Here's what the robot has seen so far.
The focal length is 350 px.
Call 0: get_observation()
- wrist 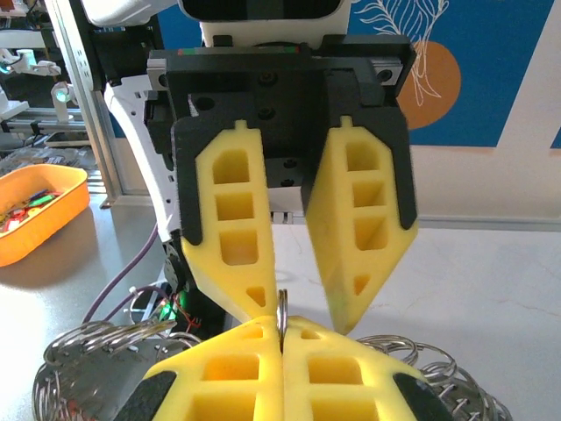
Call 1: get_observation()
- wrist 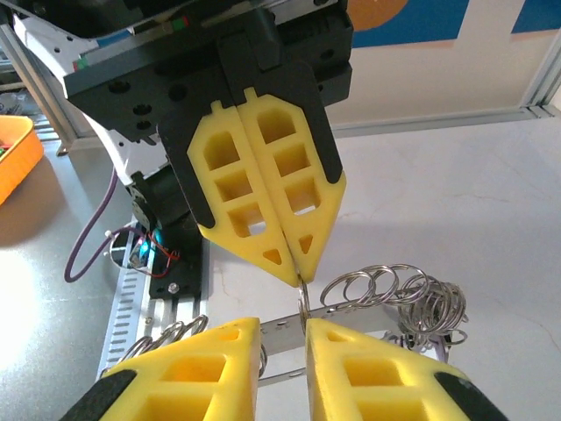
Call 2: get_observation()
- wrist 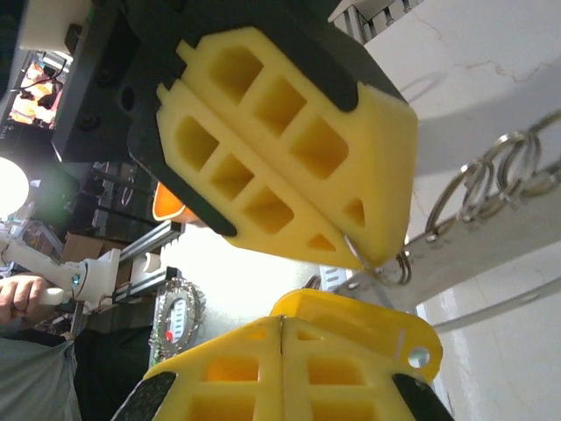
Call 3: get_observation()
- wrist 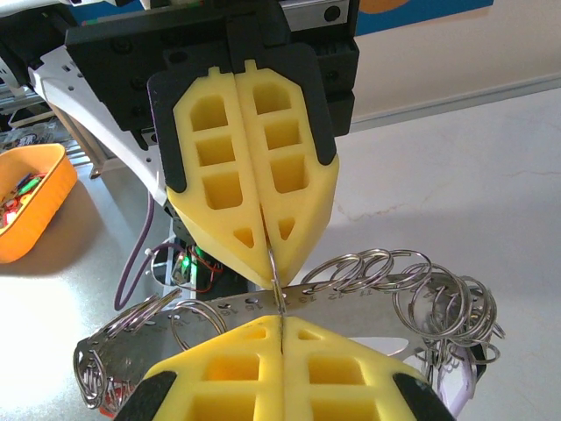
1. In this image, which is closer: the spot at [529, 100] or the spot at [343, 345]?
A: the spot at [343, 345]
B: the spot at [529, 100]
A: the spot at [343, 345]
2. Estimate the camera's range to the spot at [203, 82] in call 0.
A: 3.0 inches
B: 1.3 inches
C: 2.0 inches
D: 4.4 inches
D: 4.4 inches
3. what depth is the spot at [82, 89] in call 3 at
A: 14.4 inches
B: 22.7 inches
A: 14.4 inches
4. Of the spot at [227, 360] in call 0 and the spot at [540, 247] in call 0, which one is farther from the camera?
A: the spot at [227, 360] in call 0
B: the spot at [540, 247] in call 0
B: the spot at [540, 247] in call 0
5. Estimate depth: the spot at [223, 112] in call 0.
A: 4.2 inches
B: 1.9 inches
A: 4.2 inches
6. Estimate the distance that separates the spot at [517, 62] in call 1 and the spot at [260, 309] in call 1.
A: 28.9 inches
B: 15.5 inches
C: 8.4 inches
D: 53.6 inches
A: 28.9 inches
